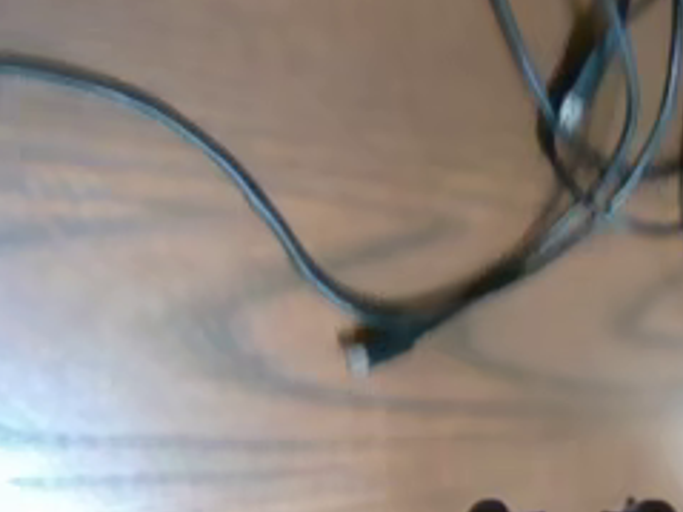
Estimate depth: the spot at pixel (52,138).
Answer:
30.2cm
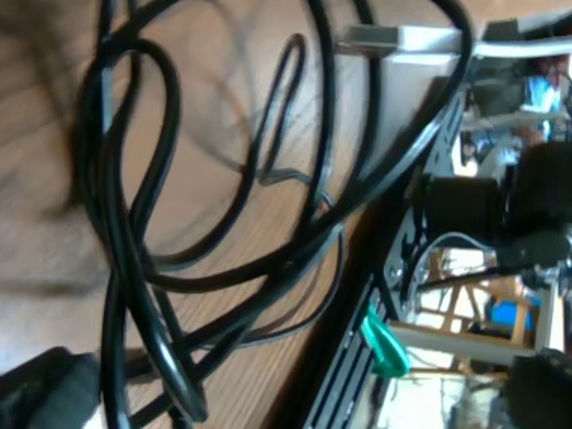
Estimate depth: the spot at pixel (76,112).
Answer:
18.0cm
